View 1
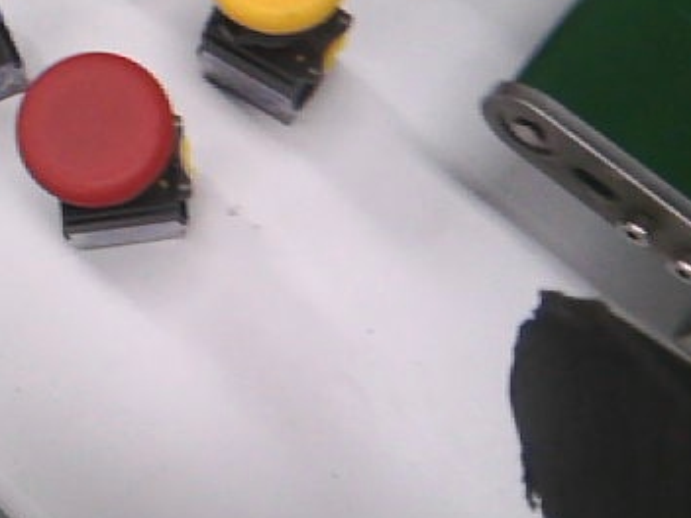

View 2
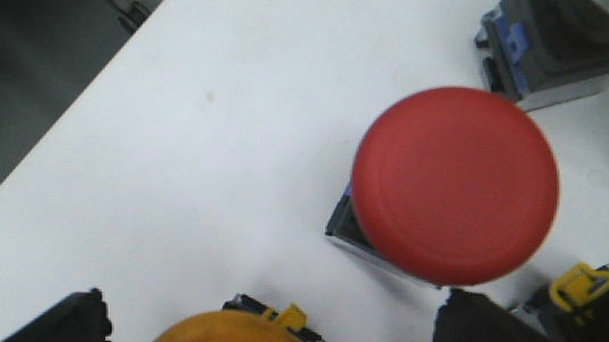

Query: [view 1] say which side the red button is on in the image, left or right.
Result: left
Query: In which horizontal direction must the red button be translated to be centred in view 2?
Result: left
